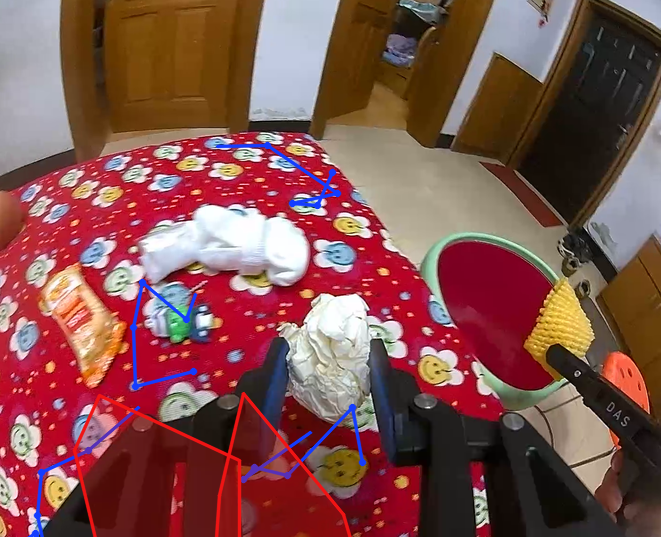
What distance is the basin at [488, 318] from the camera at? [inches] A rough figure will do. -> 18 inches.
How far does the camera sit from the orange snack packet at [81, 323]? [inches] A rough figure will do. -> 6 inches.
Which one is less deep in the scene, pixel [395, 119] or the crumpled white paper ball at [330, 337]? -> The crumpled white paper ball at [330, 337].
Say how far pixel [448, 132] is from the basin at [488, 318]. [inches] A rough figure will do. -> 75 inches.
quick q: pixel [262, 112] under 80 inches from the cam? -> Yes.
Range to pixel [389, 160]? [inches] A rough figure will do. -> 64 inches.
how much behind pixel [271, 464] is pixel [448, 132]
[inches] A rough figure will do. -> 69 inches.
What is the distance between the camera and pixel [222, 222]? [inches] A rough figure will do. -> 8 inches.
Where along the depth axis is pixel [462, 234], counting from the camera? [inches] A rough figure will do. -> 15 inches.
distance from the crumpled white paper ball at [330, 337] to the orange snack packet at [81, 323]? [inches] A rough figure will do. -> 7 inches.
